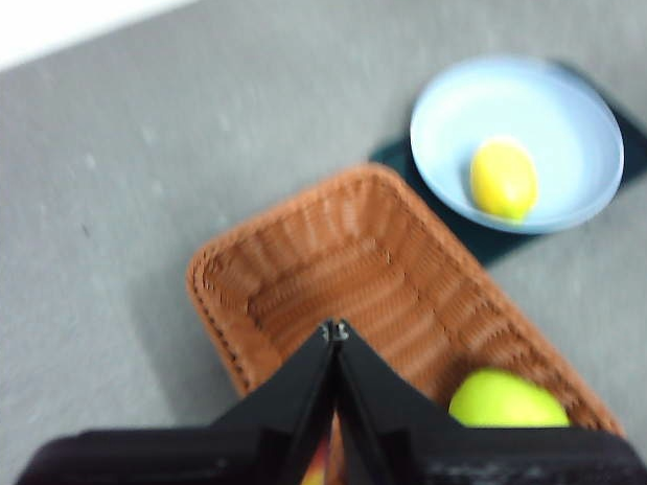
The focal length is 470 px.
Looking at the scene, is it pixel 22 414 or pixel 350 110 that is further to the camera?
pixel 350 110

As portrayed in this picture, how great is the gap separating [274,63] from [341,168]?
185mm

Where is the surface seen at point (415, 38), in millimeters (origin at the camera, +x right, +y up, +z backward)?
(115, 256, -591)

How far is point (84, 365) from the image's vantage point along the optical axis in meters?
0.409

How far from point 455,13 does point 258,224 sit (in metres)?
0.418

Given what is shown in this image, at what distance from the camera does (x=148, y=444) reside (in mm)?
56

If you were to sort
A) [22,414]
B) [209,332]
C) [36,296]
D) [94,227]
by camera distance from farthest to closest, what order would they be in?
[94,227] → [36,296] → [22,414] → [209,332]

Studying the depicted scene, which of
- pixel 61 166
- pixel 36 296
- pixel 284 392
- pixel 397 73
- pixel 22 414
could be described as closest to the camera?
pixel 284 392

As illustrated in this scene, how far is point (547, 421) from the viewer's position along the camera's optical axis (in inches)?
11.25

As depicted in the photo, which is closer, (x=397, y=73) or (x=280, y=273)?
(x=280, y=273)

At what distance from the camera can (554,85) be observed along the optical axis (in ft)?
1.670

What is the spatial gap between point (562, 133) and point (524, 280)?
0.183 meters

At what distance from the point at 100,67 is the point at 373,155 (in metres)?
0.362

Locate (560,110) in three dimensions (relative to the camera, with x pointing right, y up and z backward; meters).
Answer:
(0.254, 0.142, -0.505)

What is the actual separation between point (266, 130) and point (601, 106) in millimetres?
351

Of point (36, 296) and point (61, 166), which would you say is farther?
point (61, 166)

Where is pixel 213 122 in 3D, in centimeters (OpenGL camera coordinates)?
(-12.4, 13.6, -54.1)

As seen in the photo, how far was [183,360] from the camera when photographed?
1.331ft

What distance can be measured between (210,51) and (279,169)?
0.213 meters

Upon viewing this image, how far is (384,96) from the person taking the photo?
1.793 ft

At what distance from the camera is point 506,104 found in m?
0.524

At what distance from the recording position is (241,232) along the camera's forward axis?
15.37 inches

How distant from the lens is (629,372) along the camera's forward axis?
379mm
